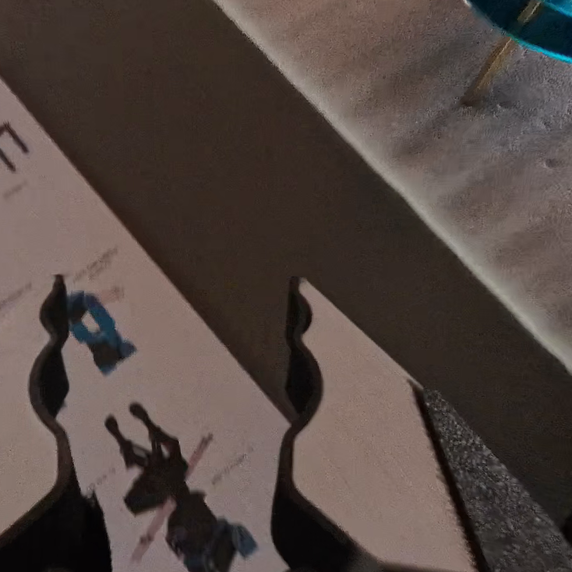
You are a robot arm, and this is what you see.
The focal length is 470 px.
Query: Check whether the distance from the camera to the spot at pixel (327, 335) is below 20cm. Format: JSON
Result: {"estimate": true}
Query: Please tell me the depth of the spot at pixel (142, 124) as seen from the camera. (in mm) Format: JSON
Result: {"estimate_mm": 241}
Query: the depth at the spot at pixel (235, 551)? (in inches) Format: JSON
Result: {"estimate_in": 7.1}
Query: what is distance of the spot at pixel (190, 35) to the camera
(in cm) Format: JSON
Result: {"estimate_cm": 26.6}
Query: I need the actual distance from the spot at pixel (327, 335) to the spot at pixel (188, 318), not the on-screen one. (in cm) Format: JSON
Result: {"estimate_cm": 11.4}
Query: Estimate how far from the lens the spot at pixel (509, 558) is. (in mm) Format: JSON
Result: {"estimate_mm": 68}
